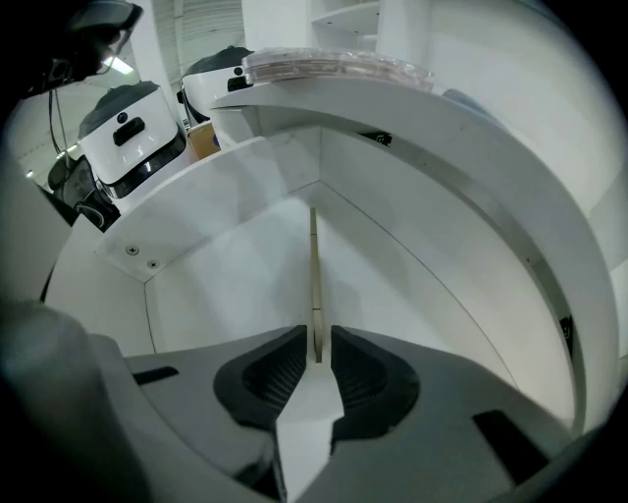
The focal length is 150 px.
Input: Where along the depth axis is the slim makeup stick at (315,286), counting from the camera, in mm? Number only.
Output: 126
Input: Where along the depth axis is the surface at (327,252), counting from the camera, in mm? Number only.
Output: 151
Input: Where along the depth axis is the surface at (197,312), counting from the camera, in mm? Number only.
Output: 118
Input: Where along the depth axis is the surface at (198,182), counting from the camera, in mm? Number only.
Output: 113
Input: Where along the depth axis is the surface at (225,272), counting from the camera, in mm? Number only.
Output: 139
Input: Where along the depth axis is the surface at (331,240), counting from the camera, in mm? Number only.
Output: 158
